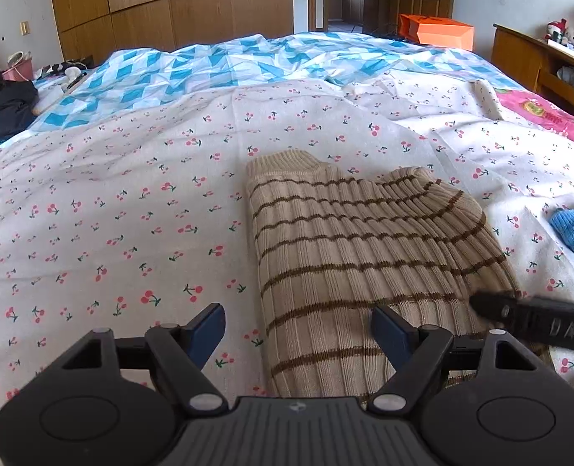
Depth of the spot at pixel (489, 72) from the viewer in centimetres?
70.2cm

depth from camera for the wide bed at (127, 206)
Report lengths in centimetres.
31.8cm

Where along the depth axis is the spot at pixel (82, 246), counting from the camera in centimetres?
27.4cm

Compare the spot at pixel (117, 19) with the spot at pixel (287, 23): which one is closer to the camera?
the spot at pixel (117, 19)

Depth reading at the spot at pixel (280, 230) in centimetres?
22.4cm

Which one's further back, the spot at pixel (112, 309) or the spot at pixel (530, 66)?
the spot at pixel (530, 66)

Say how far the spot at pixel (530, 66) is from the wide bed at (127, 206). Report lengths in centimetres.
166.9cm

